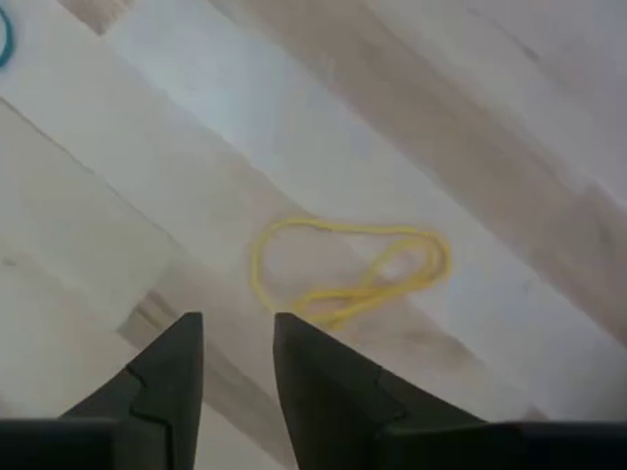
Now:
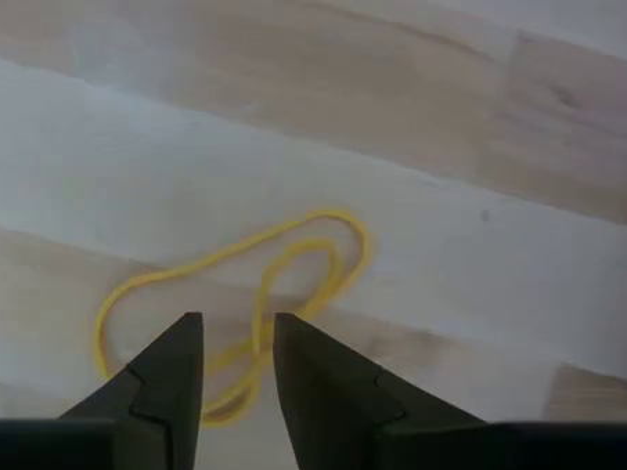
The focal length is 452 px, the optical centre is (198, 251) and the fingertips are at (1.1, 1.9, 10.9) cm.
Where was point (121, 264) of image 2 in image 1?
[293, 205]
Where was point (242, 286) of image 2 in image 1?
[361, 257]
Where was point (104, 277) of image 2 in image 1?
[276, 206]
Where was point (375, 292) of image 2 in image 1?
[440, 299]
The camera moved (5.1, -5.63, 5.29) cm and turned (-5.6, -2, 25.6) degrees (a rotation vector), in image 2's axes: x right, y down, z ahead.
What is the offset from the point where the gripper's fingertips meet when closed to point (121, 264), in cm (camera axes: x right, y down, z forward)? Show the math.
Same point in image 1: (293, 205)
Lens distortion: small
Corrected for the turn = (293, 205) rotated by (5.6, 2, -25.6) degrees = (271, 119)
Parallax in x = 271 - 121 = 150 px
Pixels from centre = 271 - 198 = 73 px
Depth = (focal length × move right - pixels from centre × move ahead) / parallax = (452 × 5.1 - 73 × 5.29) / 150 = (2305.2 - 386.17) / 150 = 1919.03 / 150 = 12.8 cm
Right of the camera = (x - centre x) × depth / focal length = (121 - 198) × 12.8 / 452 = -2.2 cm
Down from the camera = (y - centre y) × depth / focal length = (264 - 251) × 12.8 / 452 = 0.4 cm
Offset = (right, down, depth) - fingertips = (-2.2, 0.4, 12.8) - (1.1, 1.9, 10.9) = (-3.3, -1.5, 1.9) cm
If I closed now, would that point be between the fingertips? no
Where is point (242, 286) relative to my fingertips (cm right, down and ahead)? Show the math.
Same point in image 1: (361, 257)
Lens distortion: small
Corrected for the turn = (361, 257) rotated by (5.6, 2, -25.6) degrees = (357, 138)
Parallax in y = 138 - 286 = -148 px
Pixels from centre = 138 - 251 = -113 px
Depth = (focal length × move down - pixels from centre × move ahead) / parallax = (452 × (-5.63) - (-113) × 5.29) / (-148) = (-2544.76 - (-597.77)) / (-148) = -1946.99 / (-148) = 13.2 cm
Right of the camera = (x - centre x) × depth / focal length = (242 - 198) × 13.2 / 452 = 1.3 cm
Down from the camera = (y - centre y) × depth / focal length = (286 - 251) × 13.2 / 452 = 1.0 cm
Offset = (right, down, depth) - fingertips = (1.3, 1.0, 13.2) - (1.1, 1.9, 10.9) = (0.2, -0.9, 2.3) cm
If I closed now, would that point be between the fingertips? no
